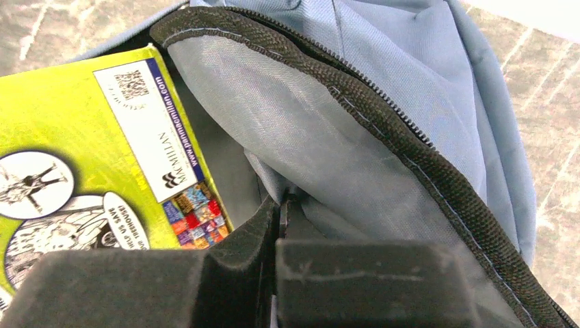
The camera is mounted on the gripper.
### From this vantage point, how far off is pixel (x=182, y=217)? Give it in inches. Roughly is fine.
6

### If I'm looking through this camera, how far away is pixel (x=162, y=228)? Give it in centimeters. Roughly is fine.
15

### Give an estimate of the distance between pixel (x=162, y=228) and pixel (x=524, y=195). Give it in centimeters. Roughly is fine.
28

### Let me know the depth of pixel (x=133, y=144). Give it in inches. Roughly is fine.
6

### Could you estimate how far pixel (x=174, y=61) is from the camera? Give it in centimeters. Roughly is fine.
14

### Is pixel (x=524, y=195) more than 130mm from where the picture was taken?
yes

